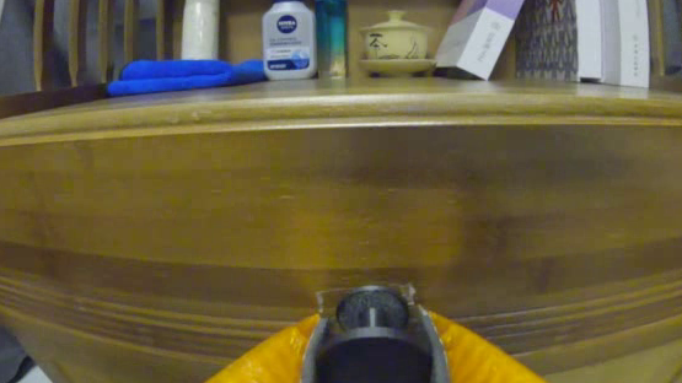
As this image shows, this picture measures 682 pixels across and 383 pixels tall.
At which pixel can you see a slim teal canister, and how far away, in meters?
(331, 27), 0.428 meters

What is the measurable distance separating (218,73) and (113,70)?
0.422 feet

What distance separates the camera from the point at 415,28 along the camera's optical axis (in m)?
0.370

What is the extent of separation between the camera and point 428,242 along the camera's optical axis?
0.462 feet

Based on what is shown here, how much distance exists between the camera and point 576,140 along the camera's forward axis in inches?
4.82

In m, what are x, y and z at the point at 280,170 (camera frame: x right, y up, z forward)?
(-0.021, 0.008, 0.136)

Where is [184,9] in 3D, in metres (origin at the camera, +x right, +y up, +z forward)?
(-0.195, 0.246, 0.402)

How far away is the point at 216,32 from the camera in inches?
16.64

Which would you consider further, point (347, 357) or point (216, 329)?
point (216, 329)

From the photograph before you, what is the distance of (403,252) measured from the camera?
0.143 meters

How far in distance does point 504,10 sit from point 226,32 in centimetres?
34.3

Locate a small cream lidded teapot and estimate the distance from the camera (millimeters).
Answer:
(395, 42), 374 millimeters

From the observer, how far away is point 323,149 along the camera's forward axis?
0.133m

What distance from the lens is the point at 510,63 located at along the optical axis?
44.4 cm

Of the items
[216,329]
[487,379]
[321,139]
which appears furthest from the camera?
[216,329]

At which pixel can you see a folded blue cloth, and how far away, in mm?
(177, 75), 335 mm

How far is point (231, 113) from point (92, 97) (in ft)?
0.890

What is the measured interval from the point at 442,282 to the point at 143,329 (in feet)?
0.473

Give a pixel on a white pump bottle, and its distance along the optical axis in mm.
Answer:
(200,14), 401 mm

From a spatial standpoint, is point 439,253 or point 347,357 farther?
point 439,253

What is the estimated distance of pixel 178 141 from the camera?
13.7cm
